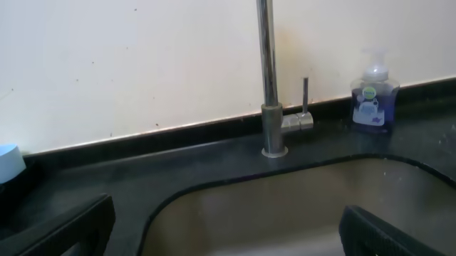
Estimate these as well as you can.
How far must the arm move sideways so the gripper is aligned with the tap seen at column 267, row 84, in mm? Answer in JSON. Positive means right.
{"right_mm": 64}
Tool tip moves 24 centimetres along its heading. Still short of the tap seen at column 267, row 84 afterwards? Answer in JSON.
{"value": true}
